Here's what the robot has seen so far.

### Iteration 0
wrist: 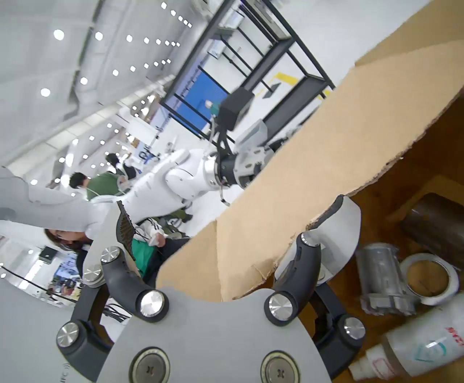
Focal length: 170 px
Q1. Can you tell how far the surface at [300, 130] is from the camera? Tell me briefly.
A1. Around 0.18 m.

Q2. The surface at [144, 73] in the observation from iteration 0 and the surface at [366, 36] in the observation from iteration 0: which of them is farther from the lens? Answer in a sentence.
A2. I'd go with the surface at [144, 73] in the observation from iteration 0.

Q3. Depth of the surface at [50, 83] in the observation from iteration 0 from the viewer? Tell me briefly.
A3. Around 2.65 m.


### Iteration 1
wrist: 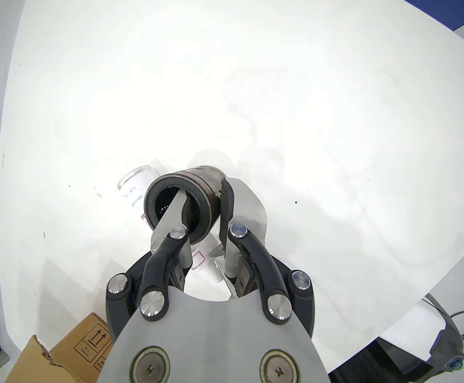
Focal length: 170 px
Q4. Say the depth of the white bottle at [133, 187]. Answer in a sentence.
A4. The depth is 0.16 m.

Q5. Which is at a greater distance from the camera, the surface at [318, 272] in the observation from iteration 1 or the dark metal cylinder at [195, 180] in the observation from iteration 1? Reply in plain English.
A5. Looks like the surface at [318, 272] in the observation from iteration 1.


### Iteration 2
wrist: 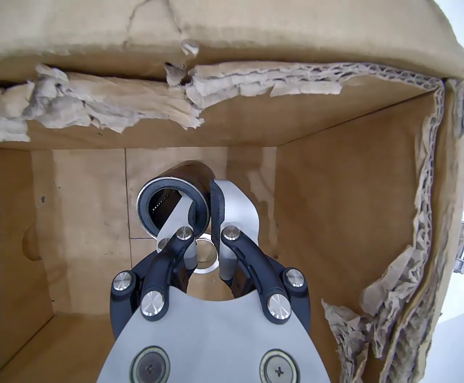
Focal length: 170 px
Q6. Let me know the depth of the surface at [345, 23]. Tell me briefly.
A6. 0.05 m or so.

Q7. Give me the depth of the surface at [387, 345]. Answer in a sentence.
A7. The depth is 0.07 m.

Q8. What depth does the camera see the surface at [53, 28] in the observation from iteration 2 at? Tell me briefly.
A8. Close to 0.04 m.

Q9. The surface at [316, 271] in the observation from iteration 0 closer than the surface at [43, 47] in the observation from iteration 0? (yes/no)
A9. Yes

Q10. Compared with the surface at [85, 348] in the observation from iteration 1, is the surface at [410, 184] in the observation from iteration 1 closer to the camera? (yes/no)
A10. Yes

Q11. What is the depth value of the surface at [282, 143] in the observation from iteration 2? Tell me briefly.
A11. About 0.19 m.

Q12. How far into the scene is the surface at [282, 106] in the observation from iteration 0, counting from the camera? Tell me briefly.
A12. 1.24 m from the camera.

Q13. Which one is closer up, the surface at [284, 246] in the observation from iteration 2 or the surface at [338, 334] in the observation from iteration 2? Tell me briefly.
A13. The surface at [338, 334] in the observation from iteration 2.

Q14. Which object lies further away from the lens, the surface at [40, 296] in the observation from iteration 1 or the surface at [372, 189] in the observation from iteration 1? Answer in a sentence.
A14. The surface at [40, 296] in the observation from iteration 1 is further.

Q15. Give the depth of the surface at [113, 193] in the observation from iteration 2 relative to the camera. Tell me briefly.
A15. Roughly 0.20 m from the viewpoint.

